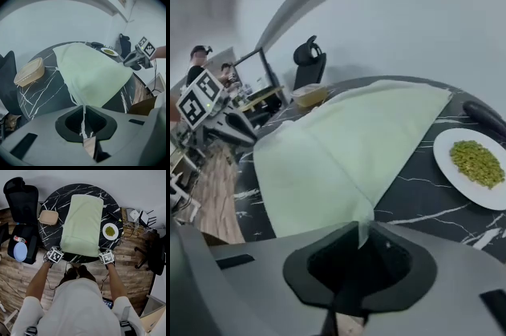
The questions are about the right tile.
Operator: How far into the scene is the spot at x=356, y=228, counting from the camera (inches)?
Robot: about 3.8 in
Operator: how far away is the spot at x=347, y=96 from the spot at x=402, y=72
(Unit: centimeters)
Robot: about 51.0 cm
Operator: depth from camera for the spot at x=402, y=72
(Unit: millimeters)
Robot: about 526 mm
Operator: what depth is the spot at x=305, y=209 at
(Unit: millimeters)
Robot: about 144 mm
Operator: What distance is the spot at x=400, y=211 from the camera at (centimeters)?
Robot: about 11.5 cm
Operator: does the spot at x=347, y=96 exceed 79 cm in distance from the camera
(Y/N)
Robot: N
